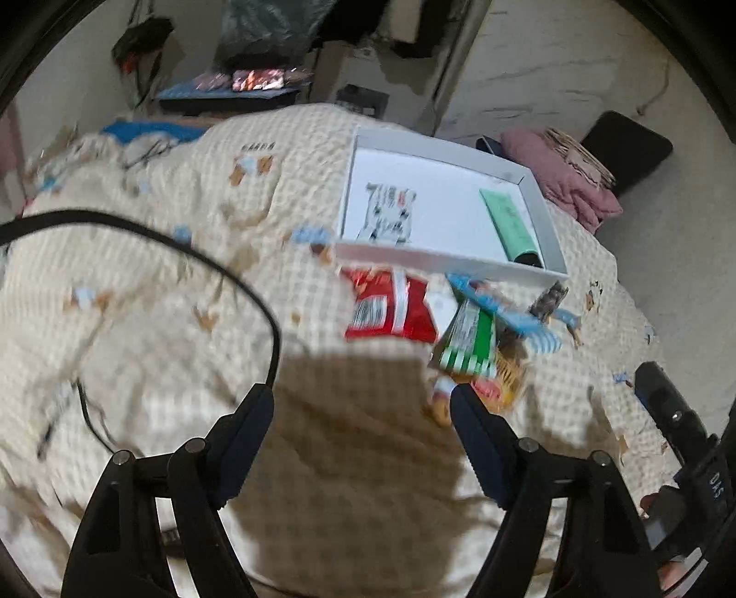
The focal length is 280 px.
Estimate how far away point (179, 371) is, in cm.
18.9
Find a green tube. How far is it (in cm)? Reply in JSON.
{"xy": [507, 222], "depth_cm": 29.9}
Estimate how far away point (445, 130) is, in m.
1.09
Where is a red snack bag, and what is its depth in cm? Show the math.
Pixel: (391, 308)
Endpoints: (388, 337), (389, 269)
Apparent span = sqrt((389 - 388)^2 + (337 - 269)^2) = 68 px
Actual span: about 5.9 cm
Distance from the camera = focal length * actual span / apparent span = 280 * 5.9 / 68 = 24.3 cm
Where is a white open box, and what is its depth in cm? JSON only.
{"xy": [460, 211], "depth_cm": 31.7}
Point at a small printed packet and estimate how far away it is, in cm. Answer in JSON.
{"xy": [389, 217], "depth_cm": 28.0}
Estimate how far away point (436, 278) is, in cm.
28.6
